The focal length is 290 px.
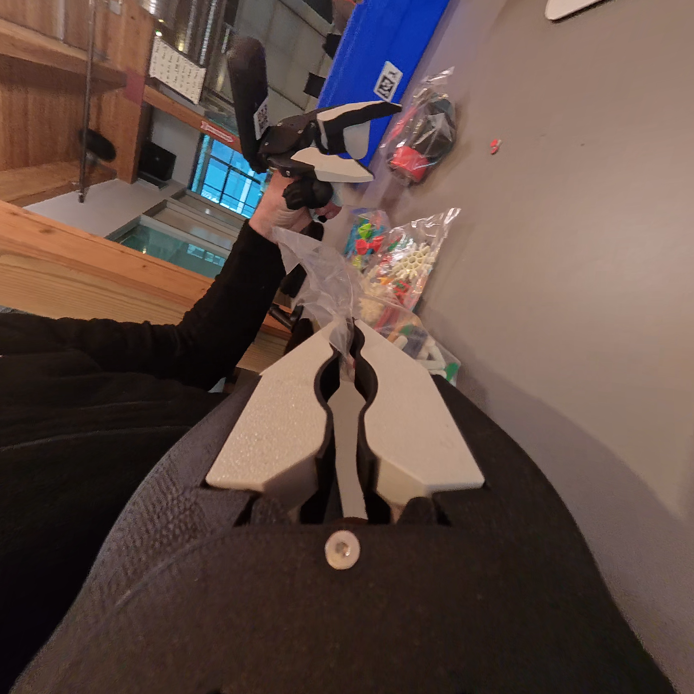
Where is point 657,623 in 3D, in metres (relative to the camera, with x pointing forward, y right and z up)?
(0.096, 0.102, -0.091)

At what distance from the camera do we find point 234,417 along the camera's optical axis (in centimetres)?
7.9

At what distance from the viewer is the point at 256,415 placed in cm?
7.9

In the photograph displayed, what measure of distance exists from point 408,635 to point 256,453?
0.145 ft

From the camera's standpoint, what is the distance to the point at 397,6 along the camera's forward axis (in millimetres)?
410

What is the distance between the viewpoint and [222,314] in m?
0.454

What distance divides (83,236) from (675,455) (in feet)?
3.479

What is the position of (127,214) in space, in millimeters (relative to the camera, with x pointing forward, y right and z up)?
(3727, -2784, 1677)

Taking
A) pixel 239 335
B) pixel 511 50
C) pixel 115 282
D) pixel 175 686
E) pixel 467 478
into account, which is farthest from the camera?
pixel 115 282

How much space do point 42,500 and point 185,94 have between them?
293.3 cm

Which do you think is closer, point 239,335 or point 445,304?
point 445,304

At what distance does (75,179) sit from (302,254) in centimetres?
513.4

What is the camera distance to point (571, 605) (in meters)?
0.043

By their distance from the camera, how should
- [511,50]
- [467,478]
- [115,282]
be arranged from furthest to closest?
[115,282]
[511,50]
[467,478]

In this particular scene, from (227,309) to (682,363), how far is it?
0.465 m

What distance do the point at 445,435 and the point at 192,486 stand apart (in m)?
0.060

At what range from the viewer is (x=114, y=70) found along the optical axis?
3494mm

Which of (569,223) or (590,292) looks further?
(569,223)

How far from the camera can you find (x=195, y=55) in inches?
188.17

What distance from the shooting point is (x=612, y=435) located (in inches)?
4.75

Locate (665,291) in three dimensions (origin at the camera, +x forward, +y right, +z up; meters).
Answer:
(0.120, 0.130, 0.022)

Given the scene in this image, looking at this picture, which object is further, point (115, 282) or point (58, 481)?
point (115, 282)

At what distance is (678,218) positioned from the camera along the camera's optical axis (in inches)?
4.86
